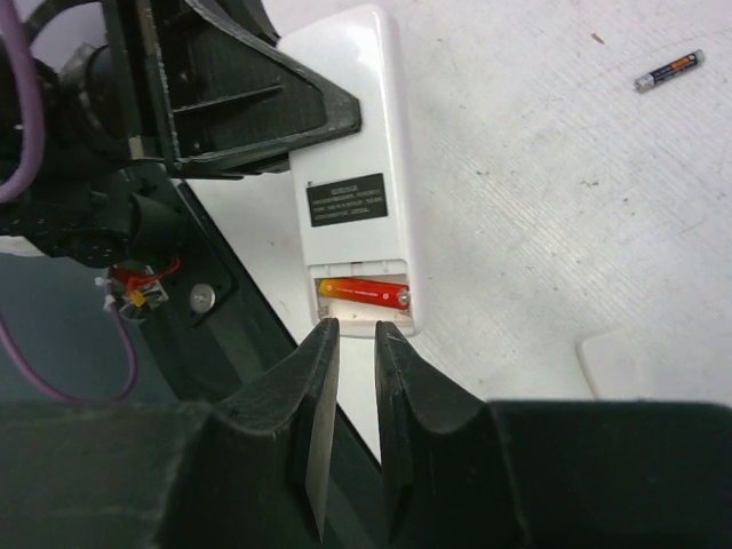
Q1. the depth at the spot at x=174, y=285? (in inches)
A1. 18

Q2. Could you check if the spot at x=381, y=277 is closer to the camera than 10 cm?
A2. No

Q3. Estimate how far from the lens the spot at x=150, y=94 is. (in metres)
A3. 0.19

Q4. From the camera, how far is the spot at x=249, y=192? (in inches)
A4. 17

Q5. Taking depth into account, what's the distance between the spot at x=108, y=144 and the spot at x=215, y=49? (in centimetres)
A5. 9

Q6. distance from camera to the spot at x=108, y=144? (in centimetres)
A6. 24

